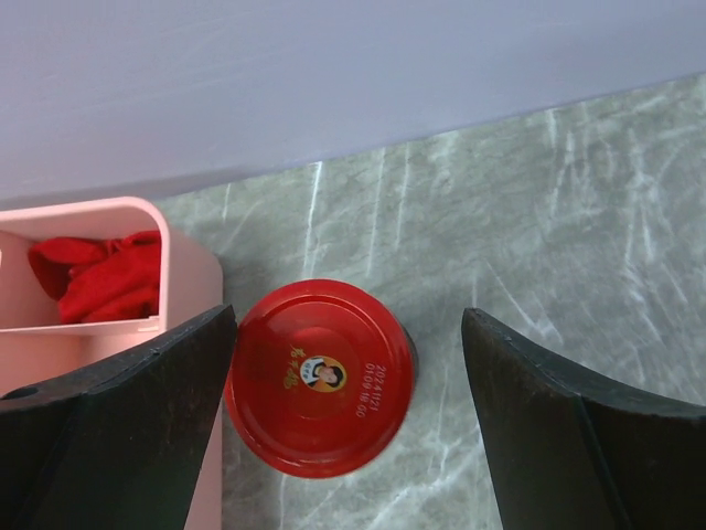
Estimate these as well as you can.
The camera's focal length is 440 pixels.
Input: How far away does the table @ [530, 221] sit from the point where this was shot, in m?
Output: It's about 0.279 m away.
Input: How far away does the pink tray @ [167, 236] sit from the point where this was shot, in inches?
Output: Around 8.7 in.
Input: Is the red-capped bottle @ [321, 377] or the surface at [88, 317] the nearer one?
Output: Going with the red-capped bottle @ [321, 377].
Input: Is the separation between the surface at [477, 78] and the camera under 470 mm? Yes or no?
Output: Yes.
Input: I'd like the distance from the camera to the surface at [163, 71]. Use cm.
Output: I'd say 21.1 cm.
